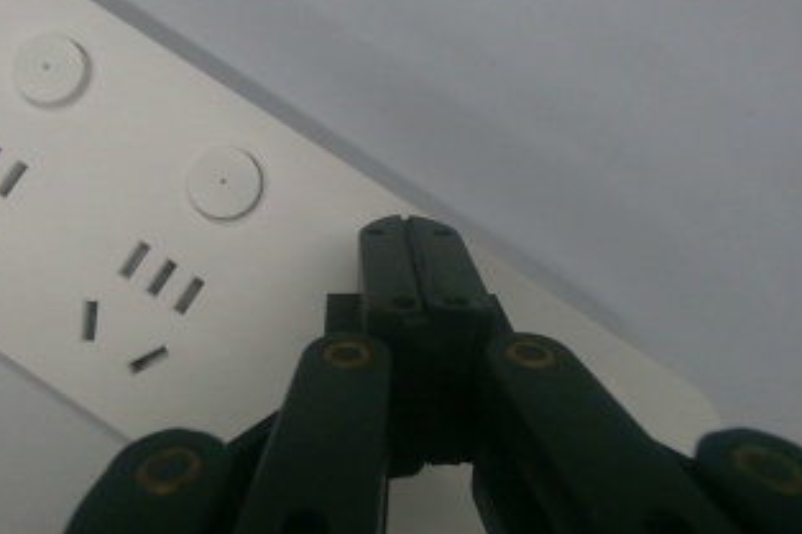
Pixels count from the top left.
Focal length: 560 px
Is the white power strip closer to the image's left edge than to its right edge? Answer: yes
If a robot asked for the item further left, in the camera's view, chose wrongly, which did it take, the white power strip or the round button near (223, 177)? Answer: the round button
